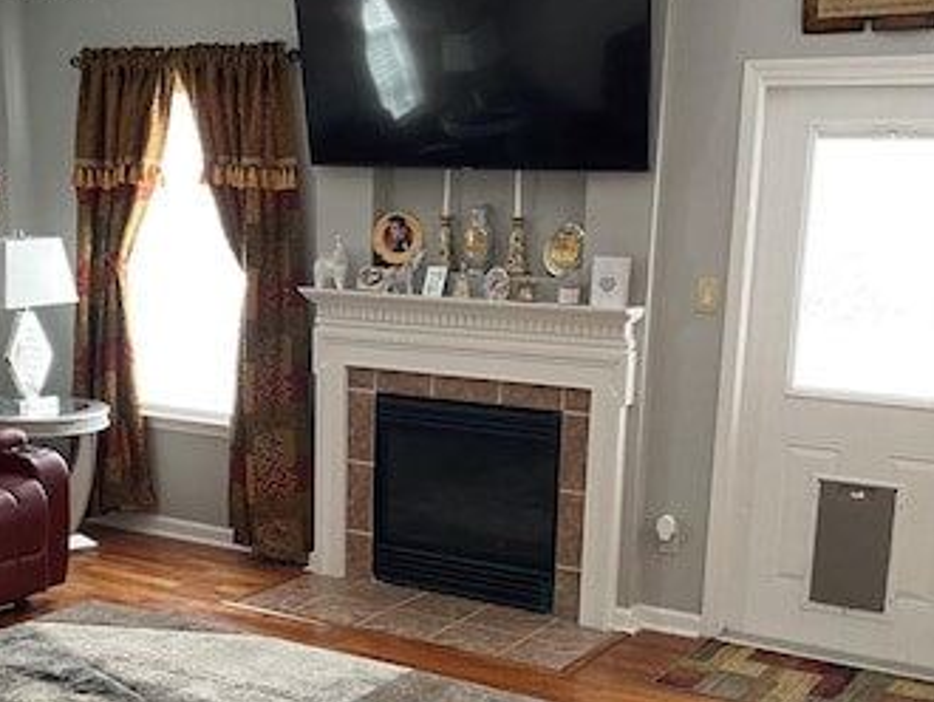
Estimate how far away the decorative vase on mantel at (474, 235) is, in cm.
514.8
